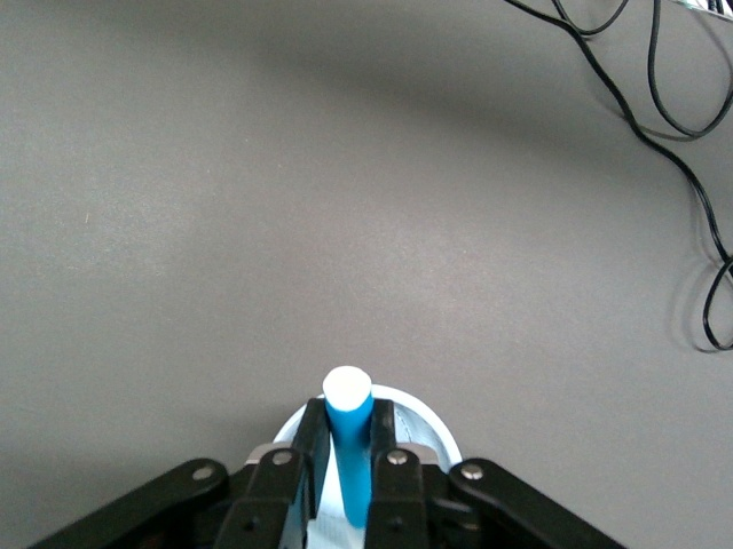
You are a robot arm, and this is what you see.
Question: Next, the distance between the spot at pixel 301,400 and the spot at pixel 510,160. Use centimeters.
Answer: ~24.0 centimeters.

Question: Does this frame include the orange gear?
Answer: No.

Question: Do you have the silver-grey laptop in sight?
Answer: No.

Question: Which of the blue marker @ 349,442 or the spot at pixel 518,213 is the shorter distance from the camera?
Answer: The blue marker @ 349,442.

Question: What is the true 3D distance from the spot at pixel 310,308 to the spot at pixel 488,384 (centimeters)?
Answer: ~13.4 centimeters.

